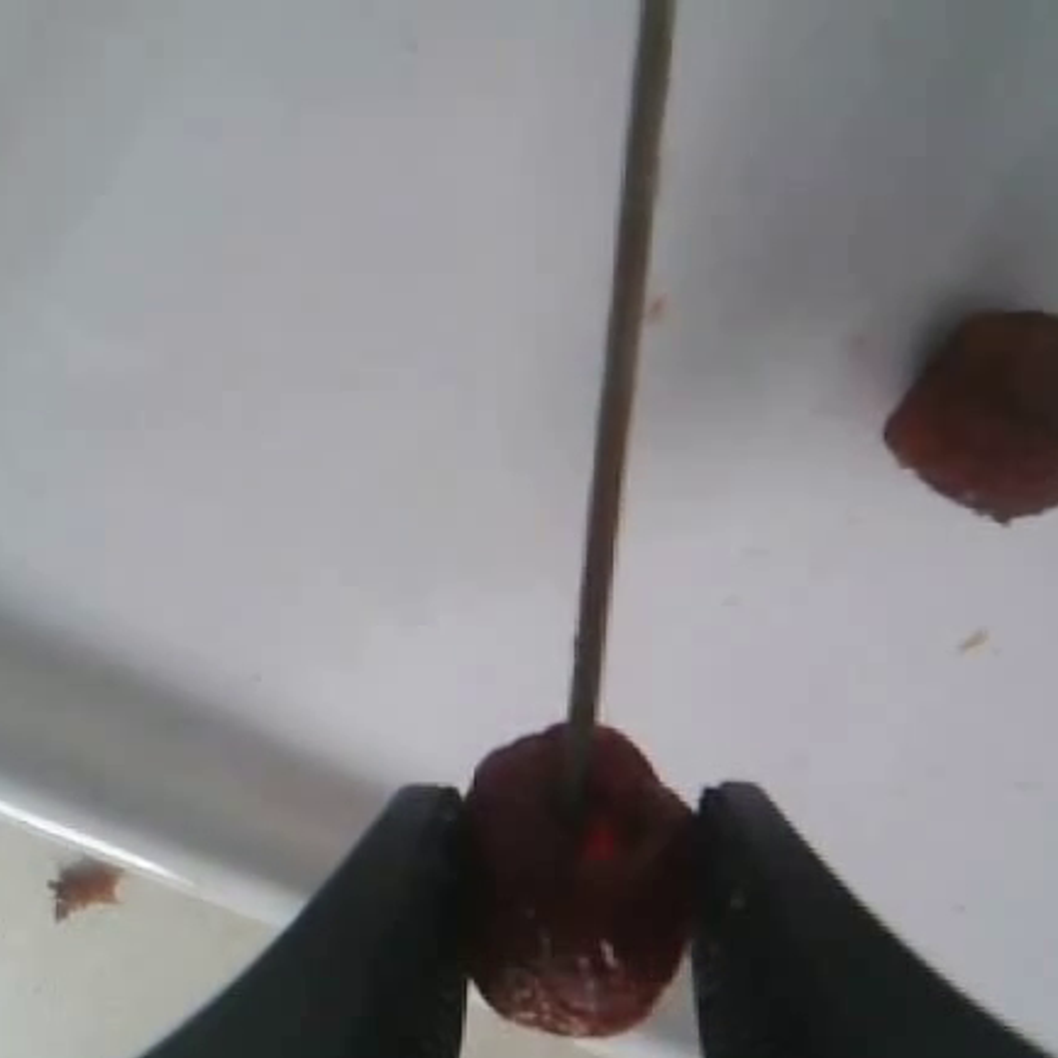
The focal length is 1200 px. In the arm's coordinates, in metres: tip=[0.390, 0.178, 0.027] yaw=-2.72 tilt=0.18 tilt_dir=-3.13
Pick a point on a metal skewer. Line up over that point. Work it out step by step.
Metal skewer: at (648, 145)
Where the gripper would land: (586, 876)
Offset right in the picture ≈ 0.013 m
Offset up in the picture ≈ 0.065 m
Picture right, in the arm's axes = (cos(yaw), sin(yaw)) = (cos(-2.72), sin(-2.72)) = (-0.912, -0.409)
Picture up, in the arm's axes = (-sin(yaw), cos(yaw)) = (0.409, -0.912)
Move = offset right × picture right + offset up × picture up = 0.013 × (-0.912, -0.409) + 0.065 × (0.409, -0.912) = (0.015, -0.065) m
Goal = tip + move = (0.390, 0.178) + (0.015, -0.065) = (0.405, 0.113) m
Length of the move = √(0.015² + (-0.065)²) = 0.067 m
Already lined up (within 0.02 m)? 0.067 ≥ 0.02, so no
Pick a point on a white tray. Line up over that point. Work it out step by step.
White tray: at (201, 306)
Where the gripper would land: (586, 876)
Offset right in the picture ≈ -0.036 m
Offset up in the picture ≈ 0.048 m
Picture right, in the arm's axes = (cos(yaw), sin(yaw)) = (cos(-2.72), sin(-2.72)) = (-0.912, -0.409)
Picture up, in the arm's axes = (-sin(yaw), cos(yaw)) = (0.409, -0.912)
Move = offset right × picture right + offset up × picture up = -0.036 × (-0.912, -0.409) + 0.048 × (0.409, -0.912) = (0.052, -0.029) m
Goal = tip + move = (0.390, 0.178) + (0.052, -0.029) = (0.442, 0.149) m
Length of the move = √(0.052² + (-0.029)²) = 0.060 m
Already lined up (within 0.02 m)? 0.060 ≥ 0.02, so no
